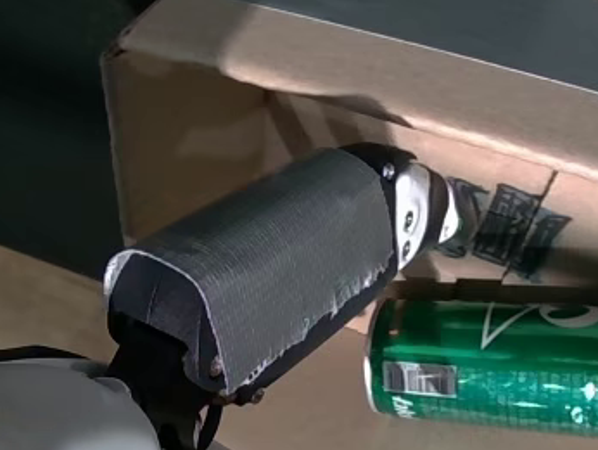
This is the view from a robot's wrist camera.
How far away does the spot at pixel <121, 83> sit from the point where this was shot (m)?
0.165

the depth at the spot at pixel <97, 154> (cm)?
31.9

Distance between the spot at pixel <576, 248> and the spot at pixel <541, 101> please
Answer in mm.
129

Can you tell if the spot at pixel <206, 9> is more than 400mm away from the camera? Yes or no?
No.

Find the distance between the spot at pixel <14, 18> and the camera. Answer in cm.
28.7

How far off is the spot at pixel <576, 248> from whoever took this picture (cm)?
25.7

